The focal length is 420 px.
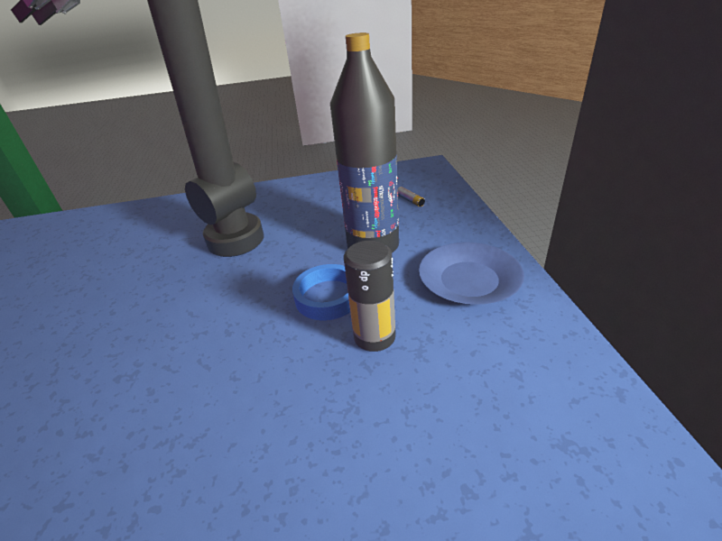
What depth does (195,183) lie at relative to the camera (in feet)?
2.090

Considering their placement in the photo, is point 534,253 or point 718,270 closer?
point 718,270

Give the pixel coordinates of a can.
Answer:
(371,294)

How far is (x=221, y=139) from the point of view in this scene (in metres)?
0.613

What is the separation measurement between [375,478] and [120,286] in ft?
1.681

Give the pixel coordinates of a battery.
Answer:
(411, 197)

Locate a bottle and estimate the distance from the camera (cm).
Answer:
[365,147], 56.0 cm

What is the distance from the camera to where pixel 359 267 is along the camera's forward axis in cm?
43.6

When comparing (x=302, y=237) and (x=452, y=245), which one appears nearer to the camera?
(x=452, y=245)

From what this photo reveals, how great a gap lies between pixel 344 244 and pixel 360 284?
0.270 meters

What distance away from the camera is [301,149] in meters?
2.845

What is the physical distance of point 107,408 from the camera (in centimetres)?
47.9

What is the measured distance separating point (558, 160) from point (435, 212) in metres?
1.963

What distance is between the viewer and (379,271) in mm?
439

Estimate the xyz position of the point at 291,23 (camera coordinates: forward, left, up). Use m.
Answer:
(2.454, 0.405, 1.448)

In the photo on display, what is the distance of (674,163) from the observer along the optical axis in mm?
757

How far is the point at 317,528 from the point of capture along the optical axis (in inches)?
14.22

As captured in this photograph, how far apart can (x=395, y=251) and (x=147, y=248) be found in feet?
1.463

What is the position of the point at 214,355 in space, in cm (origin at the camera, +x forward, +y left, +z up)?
(53.2, 18.6, -10.8)

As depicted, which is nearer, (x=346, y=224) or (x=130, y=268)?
(x=346, y=224)
